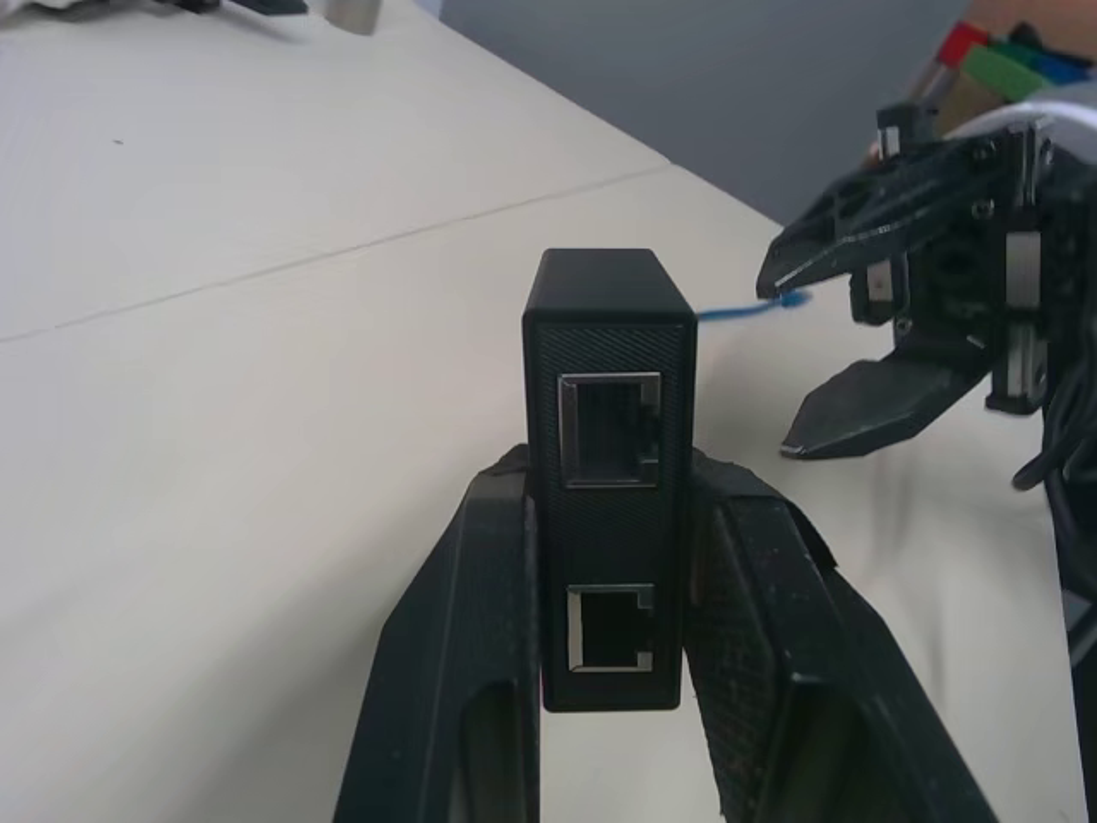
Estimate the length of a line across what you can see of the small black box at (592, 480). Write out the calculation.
Actual span ≈ 1.8 cm
Endpoints: (532, 480), (688, 480)
Apparent span = 688 − 532 = 156 px
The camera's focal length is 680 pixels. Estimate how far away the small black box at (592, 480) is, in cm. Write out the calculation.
Depth = focal length × actual span / apparent span = 680 × 1.8 / 156 = 7.8 cm
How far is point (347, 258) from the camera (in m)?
0.322
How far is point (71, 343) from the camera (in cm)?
22.4
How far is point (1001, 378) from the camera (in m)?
0.176
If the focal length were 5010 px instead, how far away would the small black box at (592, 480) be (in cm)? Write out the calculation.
Depth = focal length × actual span / apparent span = 5010 × 1.8 / 156 = 57.8 cm
